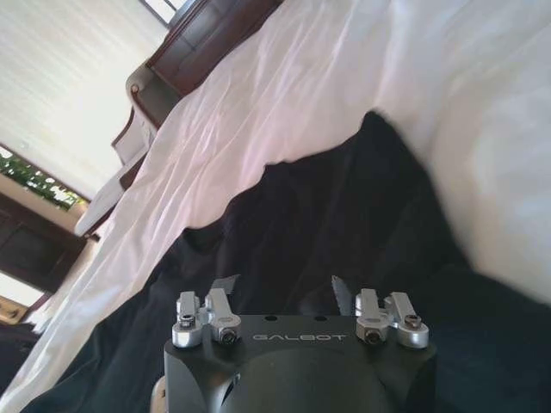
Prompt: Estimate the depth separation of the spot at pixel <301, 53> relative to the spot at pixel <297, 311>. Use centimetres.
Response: approx. 38.5 cm

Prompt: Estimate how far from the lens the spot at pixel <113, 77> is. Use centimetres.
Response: approx. 334.6 cm

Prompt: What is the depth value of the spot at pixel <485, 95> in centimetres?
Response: approx. 26.6 cm

